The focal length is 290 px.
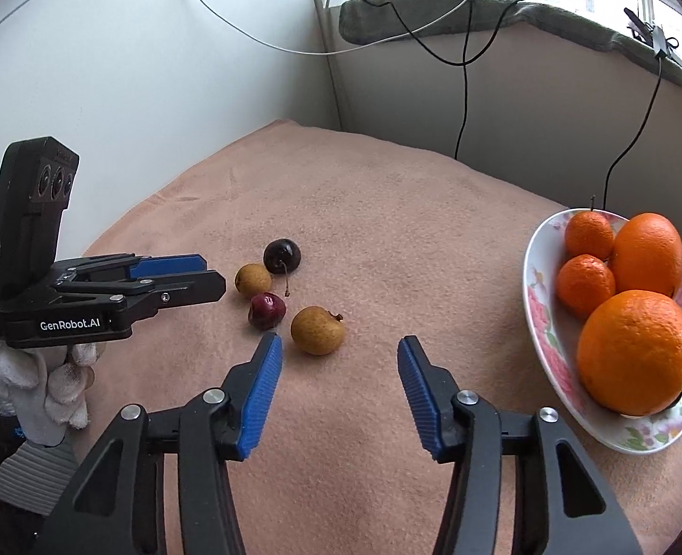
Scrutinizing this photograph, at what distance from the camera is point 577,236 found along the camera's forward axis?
137 millimetres

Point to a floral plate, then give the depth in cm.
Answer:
(550, 347), 11.7 cm

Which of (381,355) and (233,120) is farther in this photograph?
(233,120)

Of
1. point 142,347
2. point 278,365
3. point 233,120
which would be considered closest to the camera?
point 278,365

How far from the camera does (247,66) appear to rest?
1.116 ft

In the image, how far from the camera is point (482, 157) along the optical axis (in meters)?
0.369

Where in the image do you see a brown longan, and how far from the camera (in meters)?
[252, 279], 0.192 meters

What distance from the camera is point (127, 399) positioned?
0.156m

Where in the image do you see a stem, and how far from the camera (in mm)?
(287, 279), 209 mm

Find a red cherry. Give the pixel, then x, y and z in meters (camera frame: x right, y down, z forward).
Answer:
(267, 310), at (-0.046, 0.020, 0.175)

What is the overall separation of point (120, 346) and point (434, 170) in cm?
33.4

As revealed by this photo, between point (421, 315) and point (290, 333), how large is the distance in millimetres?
79

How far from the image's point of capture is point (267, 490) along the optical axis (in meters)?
0.116

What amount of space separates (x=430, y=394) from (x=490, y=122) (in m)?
0.394

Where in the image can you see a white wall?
(99, 88)

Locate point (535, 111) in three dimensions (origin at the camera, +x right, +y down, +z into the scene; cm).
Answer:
(25.3, -21.0, 26.3)

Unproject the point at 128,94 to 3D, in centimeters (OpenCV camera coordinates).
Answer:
(-27.0, -22.9, 23.6)

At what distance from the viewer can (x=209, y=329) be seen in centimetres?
18.9

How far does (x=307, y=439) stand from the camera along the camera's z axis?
0.134m

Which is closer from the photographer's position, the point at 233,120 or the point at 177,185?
the point at 177,185

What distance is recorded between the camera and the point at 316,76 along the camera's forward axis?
44.2 centimetres

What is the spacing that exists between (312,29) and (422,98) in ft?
0.799
